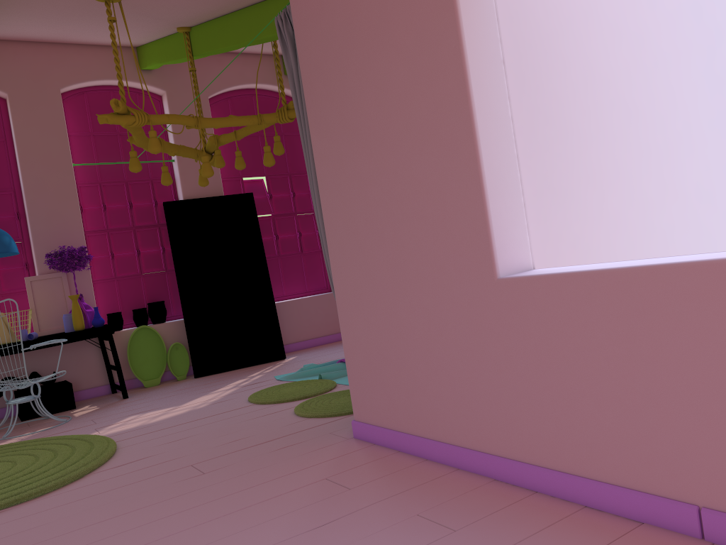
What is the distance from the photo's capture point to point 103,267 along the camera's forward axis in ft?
25.0

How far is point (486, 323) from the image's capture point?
283cm

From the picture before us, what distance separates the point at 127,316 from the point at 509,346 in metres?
6.16

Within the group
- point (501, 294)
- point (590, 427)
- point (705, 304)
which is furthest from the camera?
point (501, 294)

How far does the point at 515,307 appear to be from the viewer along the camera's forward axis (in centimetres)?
266

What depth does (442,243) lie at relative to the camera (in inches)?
118

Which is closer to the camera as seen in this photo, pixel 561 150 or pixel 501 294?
pixel 501 294

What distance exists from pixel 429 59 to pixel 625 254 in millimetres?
1476

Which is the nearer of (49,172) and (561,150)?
(561,150)

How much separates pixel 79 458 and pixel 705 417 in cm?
386

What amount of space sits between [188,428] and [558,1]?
3.90 m

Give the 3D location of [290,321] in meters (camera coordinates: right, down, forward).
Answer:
(-1.01, 0.58, 8.70)

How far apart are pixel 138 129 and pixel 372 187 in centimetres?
258

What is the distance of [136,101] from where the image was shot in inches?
314

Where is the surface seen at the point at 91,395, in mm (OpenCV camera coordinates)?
(-3130, 1336, 7258)

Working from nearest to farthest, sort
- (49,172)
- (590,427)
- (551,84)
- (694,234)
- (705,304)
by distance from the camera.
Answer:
(705,304), (590,427), (551,84), (694,234), (49,172)

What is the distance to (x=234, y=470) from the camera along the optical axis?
3.66 m

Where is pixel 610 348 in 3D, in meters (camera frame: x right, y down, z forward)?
(0.90, 0.25, 2.30)

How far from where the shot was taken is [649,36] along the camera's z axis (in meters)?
3.59

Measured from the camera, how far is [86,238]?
754cm

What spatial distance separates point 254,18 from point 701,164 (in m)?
3.45

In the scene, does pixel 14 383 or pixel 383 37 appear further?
pixel 14 383

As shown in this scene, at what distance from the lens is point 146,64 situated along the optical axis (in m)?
7.54
